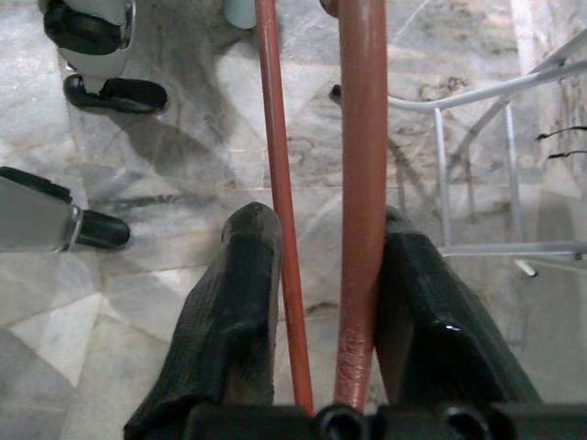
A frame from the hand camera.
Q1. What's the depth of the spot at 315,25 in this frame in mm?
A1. 948

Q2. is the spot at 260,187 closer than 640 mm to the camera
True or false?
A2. False.

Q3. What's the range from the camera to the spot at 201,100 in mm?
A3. 847

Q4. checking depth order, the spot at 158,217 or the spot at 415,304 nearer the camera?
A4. spot at 415,304

